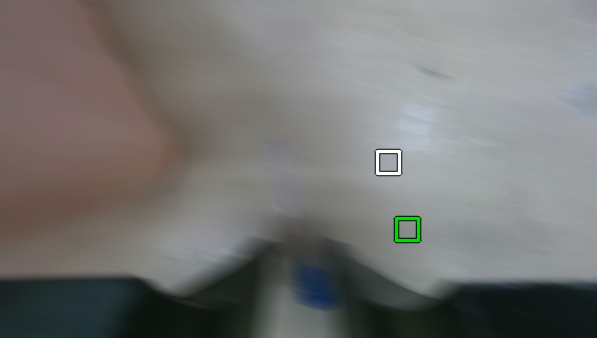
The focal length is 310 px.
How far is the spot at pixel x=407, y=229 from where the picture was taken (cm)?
15.1 centimeters
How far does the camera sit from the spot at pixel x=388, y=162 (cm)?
14.9 centimeters
